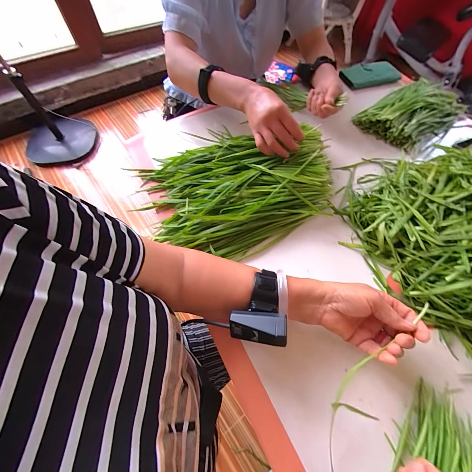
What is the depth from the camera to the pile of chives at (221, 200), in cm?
41.8
